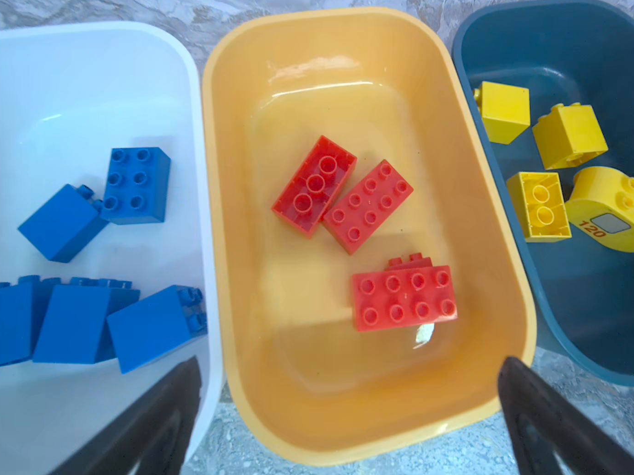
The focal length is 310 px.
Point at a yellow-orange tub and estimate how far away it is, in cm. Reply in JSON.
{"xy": [339, 395], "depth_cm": 19.7}
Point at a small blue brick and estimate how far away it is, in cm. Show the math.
Pixel: (165, 319)
Edges: (145, 298), (170, 351)
Size in pixels = √((170 - 145)² + (351 - 298)²) = 59 px
Actual size ≈ 3.2 cm
Depth = focal length · actual size / size in pixels = 310 · 3.2 / 59 = 16.8 cm
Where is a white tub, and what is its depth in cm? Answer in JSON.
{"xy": [28, 99], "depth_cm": 21.8}
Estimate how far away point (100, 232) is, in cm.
21.9
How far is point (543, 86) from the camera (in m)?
0.290
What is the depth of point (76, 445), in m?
0.182
